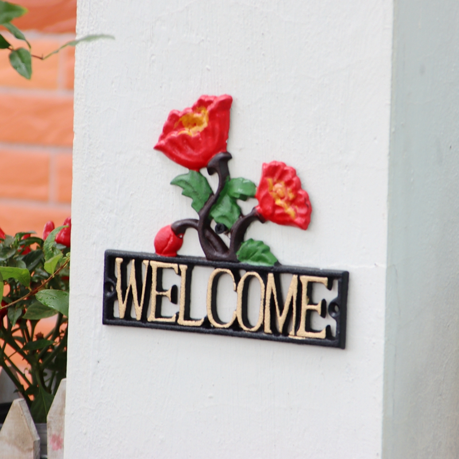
Prompt: How far back from the lens is the gold embossed letter near (160, 293)?
a. 856mm b. 1396mm c. 525mm d. 321mm
Response: a.

Prompt: Give the depth of the black rectangular sign frame near (233, 267) relative to the camera.
a. 834mm b. 584mm
Response: a.

Prompt: How far is it from the cast iron welcome sign near (224, 257) over to the black rectangular sign frame near (233, 267)?
a. 46mm b. 12mm c. 91mm d. 24mm
Response: b.

Prompt: Is the cast iron welcome sign near (224, 257) more distant from the camera than 1600mm?
a. No b. Yes
Response: a.

Prompt: How far from the camera would you say the point at (408, 225) is?
a. 1810mm b. 542mm c. 810mm d. 1211mm
Response: c.

Prompt: In this picture, how far from the camera is the curved metal stem near (204, 220)?
a. 1804mm b. 839mm c. 391mm
Response: b.

Prompt: How far away does the point at (216, 197) sit from the point where this was shot?
a. 835mm b. 1943mm c. 1274mm
Response: a.

